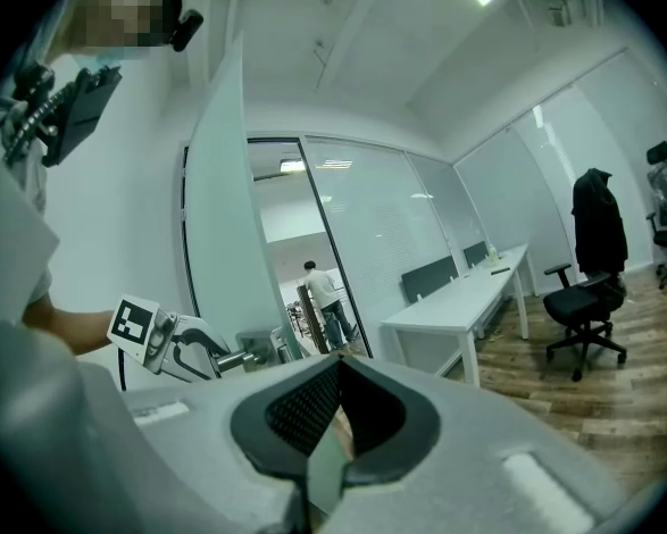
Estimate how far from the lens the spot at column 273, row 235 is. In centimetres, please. 291.3 cm.
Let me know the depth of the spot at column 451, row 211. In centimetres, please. 170.2 cm.
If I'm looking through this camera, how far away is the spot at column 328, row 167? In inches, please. 48.4 in.
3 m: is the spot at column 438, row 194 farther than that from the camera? No.
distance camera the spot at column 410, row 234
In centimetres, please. 135.7 cm.
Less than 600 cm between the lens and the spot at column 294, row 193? Yes.
